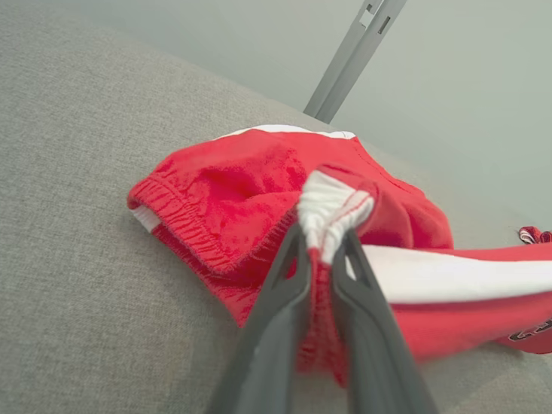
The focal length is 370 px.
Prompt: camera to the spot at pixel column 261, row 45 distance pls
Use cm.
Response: 72.1

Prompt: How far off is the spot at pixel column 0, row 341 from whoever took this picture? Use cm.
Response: 15.0

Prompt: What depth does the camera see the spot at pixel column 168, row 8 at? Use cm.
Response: 66.8

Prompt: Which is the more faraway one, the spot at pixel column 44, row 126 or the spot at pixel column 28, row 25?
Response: spot at pixel column 28, row 25

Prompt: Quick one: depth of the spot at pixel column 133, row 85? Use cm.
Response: 32.4

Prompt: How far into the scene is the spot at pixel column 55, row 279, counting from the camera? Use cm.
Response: 17.6

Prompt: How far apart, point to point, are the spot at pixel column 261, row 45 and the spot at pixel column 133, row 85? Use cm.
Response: 45.9

